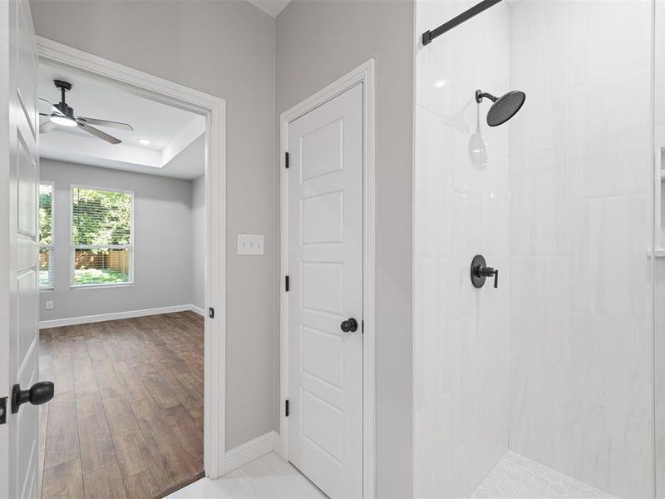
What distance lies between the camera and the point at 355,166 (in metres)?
1.49

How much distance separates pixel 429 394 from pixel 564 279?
109cm

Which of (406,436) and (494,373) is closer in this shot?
(406,436)

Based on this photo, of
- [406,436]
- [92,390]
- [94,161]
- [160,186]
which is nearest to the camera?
[406,436]

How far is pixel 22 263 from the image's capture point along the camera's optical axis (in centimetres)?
92

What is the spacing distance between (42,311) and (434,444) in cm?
639

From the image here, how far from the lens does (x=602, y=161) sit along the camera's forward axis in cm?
160

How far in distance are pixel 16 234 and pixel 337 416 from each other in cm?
144

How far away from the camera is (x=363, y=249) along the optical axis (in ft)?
4.77

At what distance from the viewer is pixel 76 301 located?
5422mm

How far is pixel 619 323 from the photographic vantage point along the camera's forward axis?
60.8 inches

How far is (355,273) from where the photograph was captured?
1.50 m

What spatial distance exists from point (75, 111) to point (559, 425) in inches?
211

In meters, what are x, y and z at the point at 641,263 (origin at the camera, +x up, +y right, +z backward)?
(-0.07, 1.52, -1.48)

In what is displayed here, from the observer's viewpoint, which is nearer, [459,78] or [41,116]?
[459,78]

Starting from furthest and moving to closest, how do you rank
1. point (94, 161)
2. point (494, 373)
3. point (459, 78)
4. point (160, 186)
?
point (160, 186) > point (94, 161) > point (494, 373) > point (459, 78)

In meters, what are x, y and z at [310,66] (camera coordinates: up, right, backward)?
(1.05, -0.12, -1.78)

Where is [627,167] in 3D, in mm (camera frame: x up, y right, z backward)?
(413, 1489, -1521)

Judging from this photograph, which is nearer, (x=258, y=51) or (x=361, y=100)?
(x=361, y=100)

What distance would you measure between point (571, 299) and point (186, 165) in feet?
18.7

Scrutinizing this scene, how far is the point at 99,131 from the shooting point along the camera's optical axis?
3.30m

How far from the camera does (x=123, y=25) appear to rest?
154cm

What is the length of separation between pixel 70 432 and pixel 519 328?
319 cm
